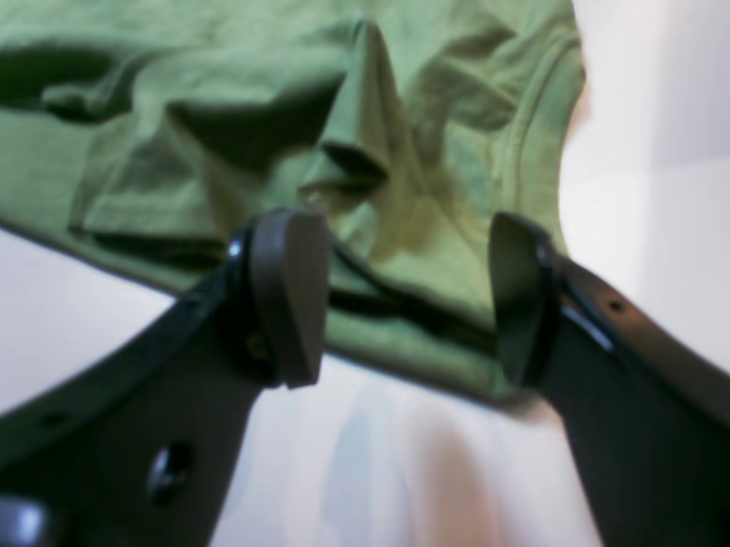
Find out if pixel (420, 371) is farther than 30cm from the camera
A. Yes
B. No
B. No
